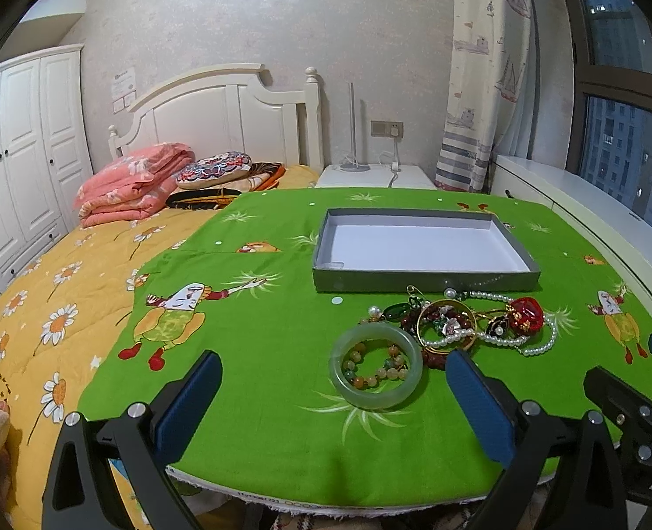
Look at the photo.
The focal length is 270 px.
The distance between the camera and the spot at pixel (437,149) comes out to 52.1 in.
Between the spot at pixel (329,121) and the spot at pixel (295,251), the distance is 47.1 in.
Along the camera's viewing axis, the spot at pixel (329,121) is 51.9 in out.
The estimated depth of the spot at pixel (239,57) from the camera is 44.7 in.
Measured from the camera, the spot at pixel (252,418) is 7.5 in away.
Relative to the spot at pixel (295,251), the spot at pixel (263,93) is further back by 32.5 in.
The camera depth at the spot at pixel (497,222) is 15.1 in.
